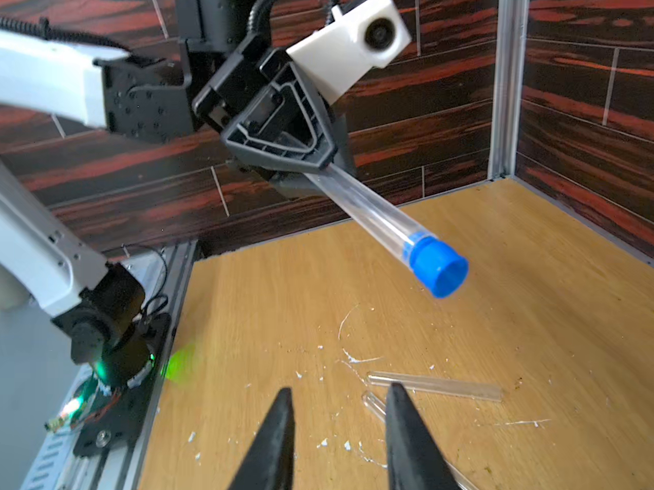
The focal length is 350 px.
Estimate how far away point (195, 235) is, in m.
0.79
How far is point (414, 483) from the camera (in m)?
0.06
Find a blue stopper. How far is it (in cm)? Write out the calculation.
Position in the image: (441, 268)
Opposite edges: (421, 281), (452, 249)
Size in pixels = sqrt((452 - 421)^2 + (281 - 249)^2) = 45 px
Real size ≈ 1.4 cm
Depth = focal length * real size / size in pixels = 350 * 1.4 / 45 = 10.9 cm
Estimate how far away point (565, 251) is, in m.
0.55
